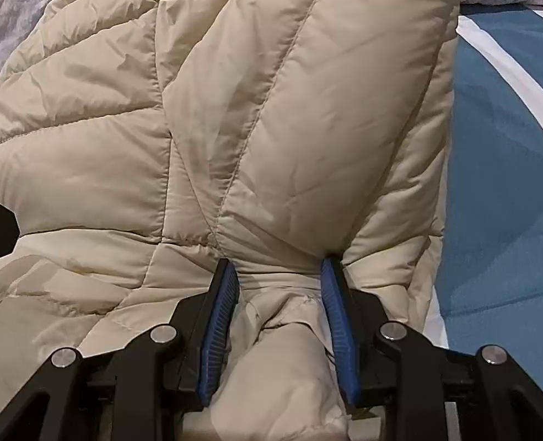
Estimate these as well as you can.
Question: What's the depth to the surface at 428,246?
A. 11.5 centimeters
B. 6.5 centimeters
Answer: A. 11.5 centimeters

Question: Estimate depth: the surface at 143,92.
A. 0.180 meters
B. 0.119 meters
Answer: B. 0.119 meters

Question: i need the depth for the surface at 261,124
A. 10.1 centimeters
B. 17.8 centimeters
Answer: A. 10.1 centimeters

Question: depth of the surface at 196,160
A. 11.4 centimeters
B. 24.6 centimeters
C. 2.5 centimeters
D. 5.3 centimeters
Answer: A. 11.4 centimeters

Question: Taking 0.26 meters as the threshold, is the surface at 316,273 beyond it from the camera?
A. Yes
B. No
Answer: B. No

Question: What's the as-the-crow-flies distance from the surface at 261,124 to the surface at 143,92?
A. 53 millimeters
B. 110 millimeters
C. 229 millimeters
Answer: A. 53 millimeters

